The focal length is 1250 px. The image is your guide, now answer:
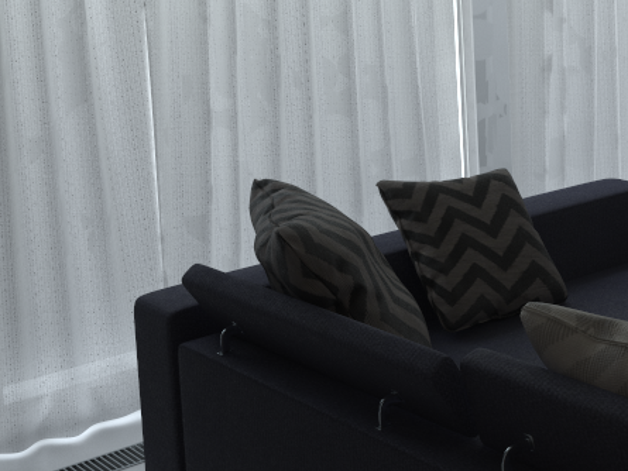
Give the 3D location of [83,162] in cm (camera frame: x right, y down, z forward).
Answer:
(-60, -19, 326)

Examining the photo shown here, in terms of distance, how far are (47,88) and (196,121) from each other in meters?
0.45

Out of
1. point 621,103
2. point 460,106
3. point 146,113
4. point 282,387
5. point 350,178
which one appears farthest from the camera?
point 621,103

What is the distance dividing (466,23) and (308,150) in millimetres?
796

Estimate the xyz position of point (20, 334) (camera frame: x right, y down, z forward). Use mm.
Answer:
(-746, 247, 3250)

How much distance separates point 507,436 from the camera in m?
2.06

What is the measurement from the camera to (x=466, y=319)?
9.81 ft

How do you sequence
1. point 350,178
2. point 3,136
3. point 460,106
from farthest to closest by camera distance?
1. point 460,106
2. point 350,178
3. point 3,136

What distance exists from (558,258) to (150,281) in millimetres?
1115

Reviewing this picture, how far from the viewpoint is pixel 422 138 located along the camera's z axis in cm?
390

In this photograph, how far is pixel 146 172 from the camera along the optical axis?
3.39 meters

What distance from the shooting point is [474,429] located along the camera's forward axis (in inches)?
84.6

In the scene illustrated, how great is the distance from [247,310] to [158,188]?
0.99m

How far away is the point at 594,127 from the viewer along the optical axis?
4.29m

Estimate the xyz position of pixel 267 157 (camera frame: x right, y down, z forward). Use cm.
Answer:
(-13, -23, 359)

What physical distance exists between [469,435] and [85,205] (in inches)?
58.7

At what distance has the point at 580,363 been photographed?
1.93 metres

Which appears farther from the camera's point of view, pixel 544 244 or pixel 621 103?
pixel 621 103

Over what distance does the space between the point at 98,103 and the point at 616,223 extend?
1.49 metres

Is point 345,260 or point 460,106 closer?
point 345,260

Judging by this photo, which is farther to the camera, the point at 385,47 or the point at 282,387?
the point at 385,47

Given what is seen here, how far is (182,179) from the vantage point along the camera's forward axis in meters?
3.48

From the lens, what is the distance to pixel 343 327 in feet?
7.48
